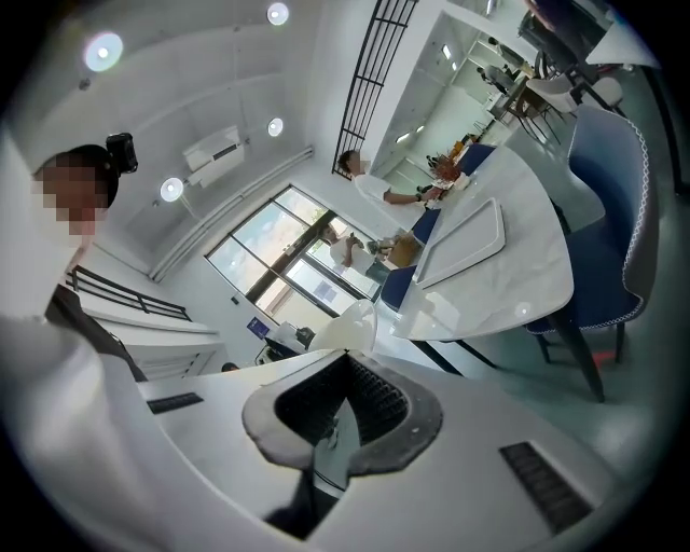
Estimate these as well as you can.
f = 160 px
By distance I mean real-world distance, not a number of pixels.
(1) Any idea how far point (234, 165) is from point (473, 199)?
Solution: 5.09 metres
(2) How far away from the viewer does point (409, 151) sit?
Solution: 5.14 metres
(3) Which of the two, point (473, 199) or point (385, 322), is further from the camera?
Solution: point (385, 322)
